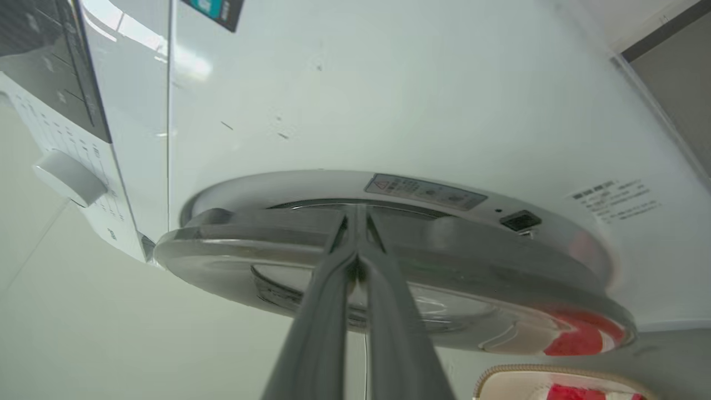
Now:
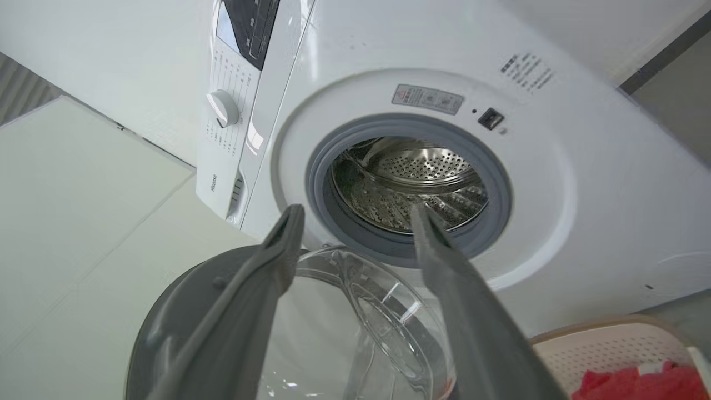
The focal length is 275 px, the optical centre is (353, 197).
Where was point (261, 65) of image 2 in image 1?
[107, 137]
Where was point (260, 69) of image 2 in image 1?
[107, 141]
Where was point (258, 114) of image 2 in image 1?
[135, 190]
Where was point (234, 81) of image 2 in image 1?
[73, 146]
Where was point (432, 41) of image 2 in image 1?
[456, 145]
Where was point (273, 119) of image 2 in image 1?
[163, 199]
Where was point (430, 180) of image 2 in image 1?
hidden
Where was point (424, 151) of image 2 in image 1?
hidden
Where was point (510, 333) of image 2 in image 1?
on the gripper
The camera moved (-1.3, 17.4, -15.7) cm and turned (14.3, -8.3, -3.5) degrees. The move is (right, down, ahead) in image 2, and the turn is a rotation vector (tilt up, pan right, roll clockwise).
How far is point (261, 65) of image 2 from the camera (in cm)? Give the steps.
Match in image 1: (107, 137)
Lens distortion: small
Without the rotation = (107, 137) rotated by (-14.3, 8.3, 3.5) degrees = (177, 197)
Shift in y = 197 - 65 = 132 px
Pixels from centre = 197 - 197 = 0 px
Depth = (focal length * move down - pixels from centre * move ahead) / shift = (275 * 17.4 - 0 * (-15.7)) / 132 = (4785 - 0) / 132 = 4785 / 132 = 36.2 cm
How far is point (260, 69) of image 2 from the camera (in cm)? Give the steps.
Match in image 1: (107, 141)
Lens distortion: too large to triangulate
Estimated depth ≈ 36.7 cm
